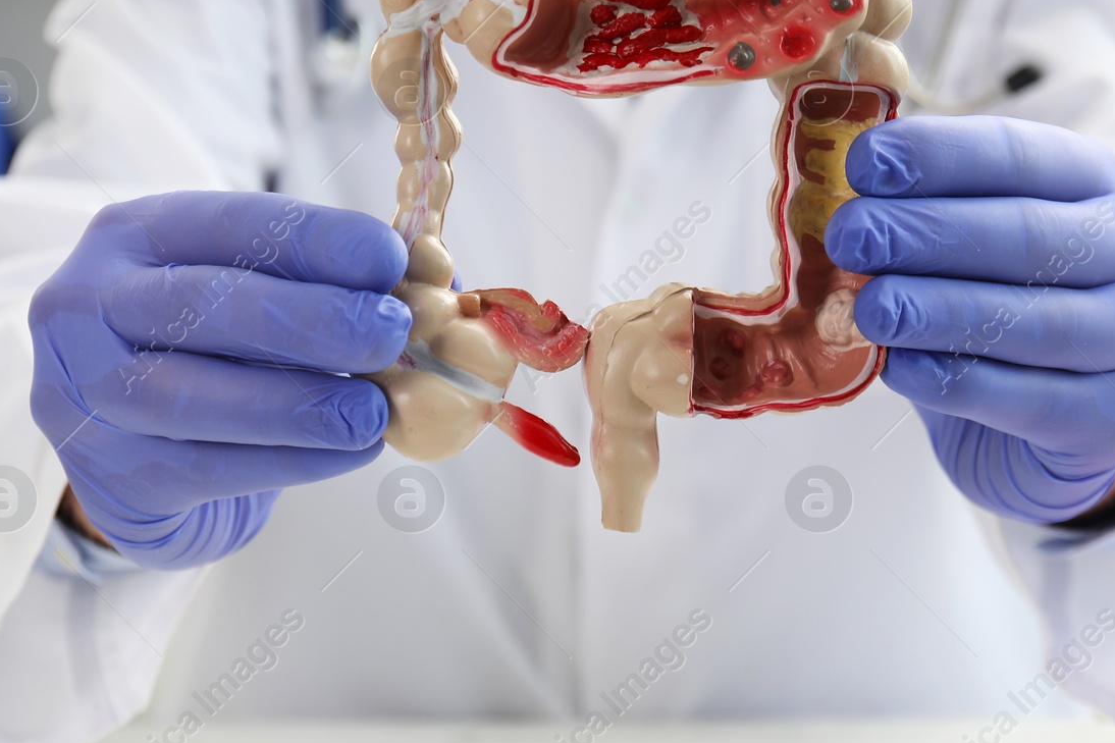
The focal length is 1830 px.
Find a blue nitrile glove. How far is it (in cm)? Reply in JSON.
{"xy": [1019, 302], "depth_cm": 47.3}
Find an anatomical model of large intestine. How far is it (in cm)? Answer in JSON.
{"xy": [632, 46], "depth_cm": 43.9}
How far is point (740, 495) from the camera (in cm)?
63.5
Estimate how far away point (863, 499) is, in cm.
64.7
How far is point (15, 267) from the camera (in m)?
0.57
